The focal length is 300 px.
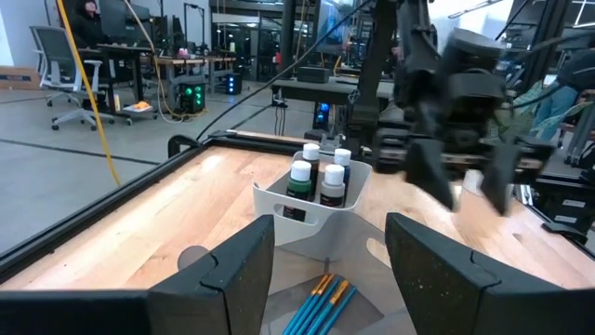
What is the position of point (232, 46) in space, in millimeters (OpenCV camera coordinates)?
(-1083, -2006, 4834)

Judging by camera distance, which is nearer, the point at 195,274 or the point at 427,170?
the point at 195,274

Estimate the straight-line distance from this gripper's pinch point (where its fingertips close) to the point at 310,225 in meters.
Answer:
0.250

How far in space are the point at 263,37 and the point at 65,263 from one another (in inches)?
196.85

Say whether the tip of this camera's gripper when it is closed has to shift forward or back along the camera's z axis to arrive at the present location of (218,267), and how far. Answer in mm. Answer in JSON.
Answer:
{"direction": "back", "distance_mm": 43}

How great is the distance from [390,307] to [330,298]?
0.064 meters

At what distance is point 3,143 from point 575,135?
19.829ft

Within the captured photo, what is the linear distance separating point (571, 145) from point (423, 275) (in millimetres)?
4665

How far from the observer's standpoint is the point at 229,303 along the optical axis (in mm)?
61

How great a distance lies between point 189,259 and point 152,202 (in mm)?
282

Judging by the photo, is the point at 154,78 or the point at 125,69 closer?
the point at 125,69

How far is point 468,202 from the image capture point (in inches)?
23.79

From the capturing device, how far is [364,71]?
0.668m

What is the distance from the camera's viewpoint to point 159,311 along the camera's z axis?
0.124 feet

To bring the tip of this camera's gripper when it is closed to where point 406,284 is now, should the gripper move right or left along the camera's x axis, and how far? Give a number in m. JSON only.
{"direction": "right", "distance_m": 0.021}

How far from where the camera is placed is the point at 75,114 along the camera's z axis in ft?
11.371

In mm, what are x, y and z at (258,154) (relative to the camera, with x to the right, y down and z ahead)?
(-103, -39, 756)

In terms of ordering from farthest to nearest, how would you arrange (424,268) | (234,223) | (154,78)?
(154,78), (234,223), (424,268)

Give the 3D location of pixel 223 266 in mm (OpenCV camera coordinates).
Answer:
(-17, 21, 67)

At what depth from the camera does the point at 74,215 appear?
15.94 inches

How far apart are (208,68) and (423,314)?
5.322m

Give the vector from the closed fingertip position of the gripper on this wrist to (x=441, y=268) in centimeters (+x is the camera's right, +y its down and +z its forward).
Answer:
(2.3, 0.4, -4.0)

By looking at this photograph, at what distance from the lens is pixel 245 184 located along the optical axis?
1.927ft

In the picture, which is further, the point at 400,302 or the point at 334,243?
the point at 334,243

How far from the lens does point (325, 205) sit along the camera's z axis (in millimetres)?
422

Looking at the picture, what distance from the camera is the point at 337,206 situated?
42.1 cm

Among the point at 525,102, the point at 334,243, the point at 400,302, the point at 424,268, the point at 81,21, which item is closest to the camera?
the point at 424,268
